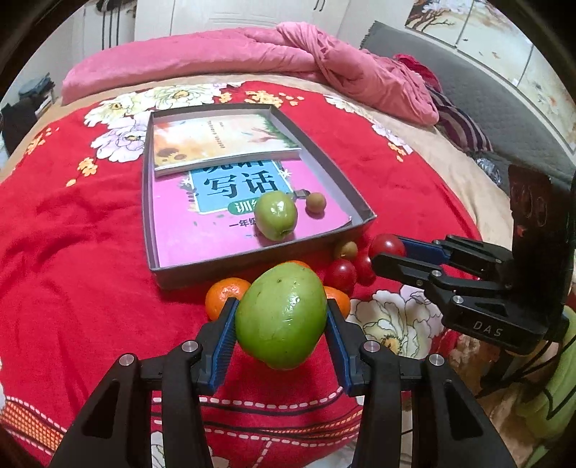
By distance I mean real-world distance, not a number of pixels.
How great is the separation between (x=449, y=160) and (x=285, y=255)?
0.718m

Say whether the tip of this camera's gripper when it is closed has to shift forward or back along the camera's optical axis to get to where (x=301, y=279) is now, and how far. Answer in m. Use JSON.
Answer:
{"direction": "back", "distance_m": 0.026}

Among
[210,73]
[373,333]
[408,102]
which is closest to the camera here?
[373,333]

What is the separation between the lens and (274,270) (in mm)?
109

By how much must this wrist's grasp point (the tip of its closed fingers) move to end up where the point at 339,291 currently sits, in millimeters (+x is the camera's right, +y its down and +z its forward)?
(50, 5, 61)

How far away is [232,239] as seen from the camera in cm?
20.6

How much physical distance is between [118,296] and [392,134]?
0.605 m

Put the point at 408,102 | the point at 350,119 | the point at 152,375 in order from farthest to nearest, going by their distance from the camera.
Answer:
the point at 408,102, the point at 350,119, the point at 152,375

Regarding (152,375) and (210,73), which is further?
(210,73)

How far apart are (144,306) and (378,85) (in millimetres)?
822

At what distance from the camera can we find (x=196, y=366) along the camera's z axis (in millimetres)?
70

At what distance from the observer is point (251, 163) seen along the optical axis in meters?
0.278

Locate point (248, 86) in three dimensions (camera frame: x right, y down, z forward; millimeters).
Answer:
(-86, -384, 428)

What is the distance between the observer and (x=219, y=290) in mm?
157

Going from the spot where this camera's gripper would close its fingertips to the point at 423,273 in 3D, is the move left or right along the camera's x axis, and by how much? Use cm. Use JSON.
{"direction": "right", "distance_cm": 9.4}

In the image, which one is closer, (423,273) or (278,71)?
(423,273)

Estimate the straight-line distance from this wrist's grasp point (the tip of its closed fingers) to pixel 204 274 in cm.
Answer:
7.4

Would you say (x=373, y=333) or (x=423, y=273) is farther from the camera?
(x=373, y=333)

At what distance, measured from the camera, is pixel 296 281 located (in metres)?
0.102

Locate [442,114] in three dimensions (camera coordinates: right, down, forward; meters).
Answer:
(0.841, -0.702, 0.796)

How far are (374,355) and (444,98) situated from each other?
59.34 inches

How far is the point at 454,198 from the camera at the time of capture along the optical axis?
35.1 centimetres

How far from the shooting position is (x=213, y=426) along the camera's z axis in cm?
11.9

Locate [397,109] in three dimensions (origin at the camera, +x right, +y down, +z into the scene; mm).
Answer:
(421, -505, 629)

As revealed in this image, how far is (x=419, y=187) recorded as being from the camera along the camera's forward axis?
1.166ft

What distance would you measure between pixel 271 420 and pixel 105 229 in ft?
0.799

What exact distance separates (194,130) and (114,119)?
0.620 feet
